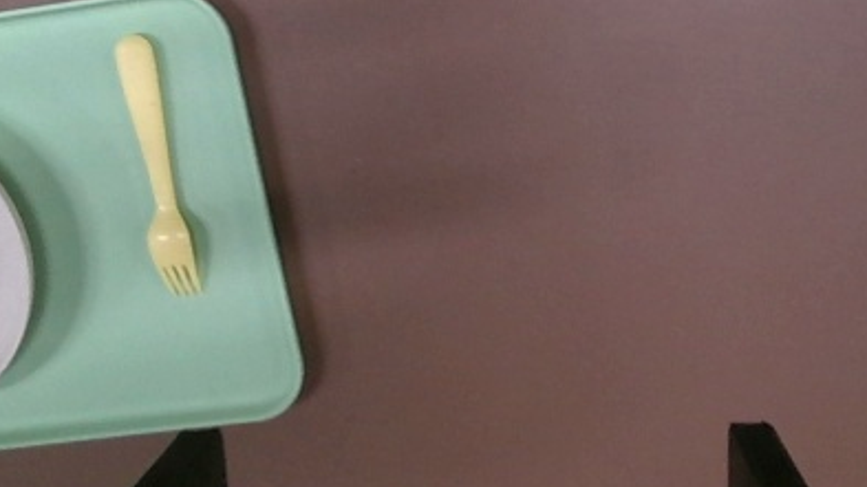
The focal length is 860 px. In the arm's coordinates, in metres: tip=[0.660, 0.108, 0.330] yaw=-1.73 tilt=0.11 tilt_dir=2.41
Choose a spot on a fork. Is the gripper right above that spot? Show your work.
Fork: pixel (162, 166)
Where the gripper would land: (545, 111)
Error right in the image ≈ -0.222 m
Error up in the image ≈ -0.032 m
Image right, in the arm's axes = (cos(yaw), sin(yaw)) = (cos(-1.73), sin(-1.73)) = (-0.159, -0.987)
Image up, in the arm's axes = (-sin(yaw), cos(yaw)) = (0.987, -0.159)
Move = error right × image right + error up × image up = -0.222 × (-0.159, -0.987) + (-0.032) × (0.987, -0.159) = (0.004, 0.224) m
Target = tip + move = (0.660, 0.108) + (0.004, 0.224) = (0.664, 0.332) m
Distance to move = √(0.004² + 0.224²) = 0.224 m
Lined up (within 0.02 m)? 0.224 ≥ 0.02, so no
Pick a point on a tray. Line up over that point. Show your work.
Tray: pixel (245, 254)
Where the gripper would land: (545, 111)
Error right in the image ≈ -0.178 m
Error up in the image ≈ -0.085 m
Image right, in the arm's axes = (cos(yaw), sin(yaw)) = (cos(-1.73), sin(-1.73)) = (-0.159, -0.987)
Image up, in the arm's axes = (-sin(yaw), cos(yaw)) = (0.987, -0.159)
Move = error right × image right + error up × image up = -0.178 × (-0.159, -0.987) + (-0.085) × (0.987, -0.159) = (-0.056, 0.189) m
Target = tip + move = (0.660, 0.108) + (-0.056, 0.189) = (0.604, 0.297) m
Distance to move = √((-0.056)² + 0.189²) = 0.197 m
Lined up before moving (within 0.02 m)? 0.197 ≥ 0.02, so no
